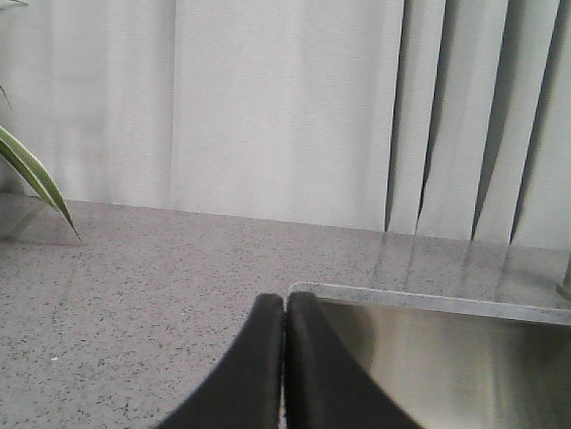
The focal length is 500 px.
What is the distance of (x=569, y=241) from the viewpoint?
641 mm

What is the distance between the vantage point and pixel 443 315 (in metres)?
0.474

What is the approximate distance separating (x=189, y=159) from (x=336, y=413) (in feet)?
1.943

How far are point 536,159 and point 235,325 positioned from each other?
447 mm

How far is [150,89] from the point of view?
2.005 ft

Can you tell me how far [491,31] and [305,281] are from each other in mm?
361

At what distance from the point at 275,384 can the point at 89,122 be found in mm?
615

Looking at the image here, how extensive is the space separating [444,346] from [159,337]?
24.6 cm

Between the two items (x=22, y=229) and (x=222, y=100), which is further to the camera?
(x=222, y=100)

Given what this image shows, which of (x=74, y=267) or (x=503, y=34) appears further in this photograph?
(x=503, y=34)

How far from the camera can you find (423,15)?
1.908 feet

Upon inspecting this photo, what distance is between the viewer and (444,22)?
589 millimetres

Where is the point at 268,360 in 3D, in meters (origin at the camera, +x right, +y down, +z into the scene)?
(-0.003, 0.025, 0.087)

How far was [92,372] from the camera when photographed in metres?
0.309

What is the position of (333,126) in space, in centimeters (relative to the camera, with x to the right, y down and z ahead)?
(6.0, -11.1, 62.8)

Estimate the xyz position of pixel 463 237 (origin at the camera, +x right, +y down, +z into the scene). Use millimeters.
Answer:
(228, 29, 660)

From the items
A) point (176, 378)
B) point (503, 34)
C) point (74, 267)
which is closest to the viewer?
point (176, 378)

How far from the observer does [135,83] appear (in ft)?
1.996

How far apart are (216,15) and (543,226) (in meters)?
0.480

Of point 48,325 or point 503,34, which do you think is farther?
point 503,34

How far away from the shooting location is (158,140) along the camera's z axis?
0.632m

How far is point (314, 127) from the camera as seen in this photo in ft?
2.065

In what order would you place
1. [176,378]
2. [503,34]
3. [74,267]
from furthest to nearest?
[503,34]
[74,267]
[176,378]
